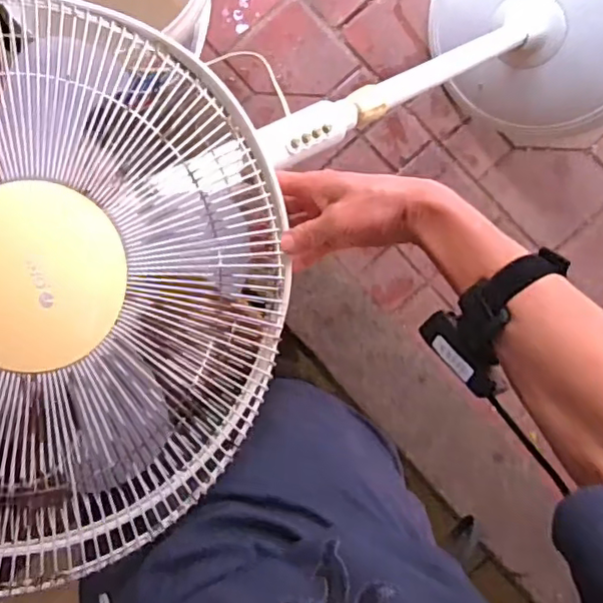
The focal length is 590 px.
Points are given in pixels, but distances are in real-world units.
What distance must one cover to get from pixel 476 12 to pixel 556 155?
12.97 inches

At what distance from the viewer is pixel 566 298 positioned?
17.14 inches

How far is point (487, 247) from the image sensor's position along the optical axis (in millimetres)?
463

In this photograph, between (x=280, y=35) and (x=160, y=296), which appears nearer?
(x=160, y=296)

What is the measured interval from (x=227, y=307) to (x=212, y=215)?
7.0 cm

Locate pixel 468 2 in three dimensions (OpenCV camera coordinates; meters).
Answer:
(0.272, -0.520, 1.031)

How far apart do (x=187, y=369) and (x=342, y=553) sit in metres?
0.150

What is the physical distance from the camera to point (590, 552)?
322 mm

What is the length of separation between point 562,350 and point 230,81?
0.873 meters

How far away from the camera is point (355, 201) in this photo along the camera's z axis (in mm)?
492

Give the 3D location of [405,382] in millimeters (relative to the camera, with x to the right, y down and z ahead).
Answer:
(172, 138, 1197)

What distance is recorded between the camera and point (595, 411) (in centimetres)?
40.4

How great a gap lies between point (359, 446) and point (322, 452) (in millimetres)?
48

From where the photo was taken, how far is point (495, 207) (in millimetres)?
1193

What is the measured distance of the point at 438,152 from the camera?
1.157 m

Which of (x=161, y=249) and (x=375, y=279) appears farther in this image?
(x=375, y=279)

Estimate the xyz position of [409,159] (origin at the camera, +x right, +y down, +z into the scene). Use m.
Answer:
(0.187, -0.278, 1.154)

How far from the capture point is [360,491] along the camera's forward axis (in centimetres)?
50.7

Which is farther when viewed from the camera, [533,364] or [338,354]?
[338,354]

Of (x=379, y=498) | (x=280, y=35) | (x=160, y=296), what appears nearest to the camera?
(x=160, y=296)

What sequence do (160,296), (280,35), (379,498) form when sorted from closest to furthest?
(160,296) → (379,498) → (280,35)

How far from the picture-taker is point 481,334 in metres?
0.469

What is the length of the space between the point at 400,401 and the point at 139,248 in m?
0.884
